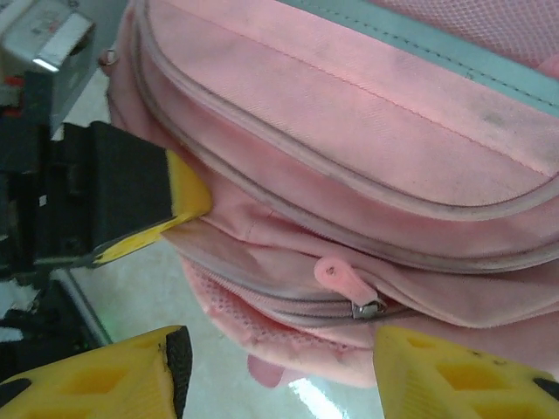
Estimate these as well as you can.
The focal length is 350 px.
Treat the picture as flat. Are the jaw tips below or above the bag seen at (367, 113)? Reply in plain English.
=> The jaw tips appear below the bag seen at (367, 113) in the picture.
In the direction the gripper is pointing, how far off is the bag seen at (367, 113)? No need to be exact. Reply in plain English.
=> Measured along the approach axis, the fingertips are short of the bag seen at (367, 113) by 0.07 m.
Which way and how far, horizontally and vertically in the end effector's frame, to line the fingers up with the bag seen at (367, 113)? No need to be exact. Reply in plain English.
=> In the gripper's own frame, pointing the fingers straight at the bag seen at (367, 113) calls for a shift of 0.03 m right and 0.05 m up.
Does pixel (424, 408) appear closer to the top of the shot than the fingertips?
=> Nope.
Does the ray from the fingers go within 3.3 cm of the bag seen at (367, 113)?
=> Nope.
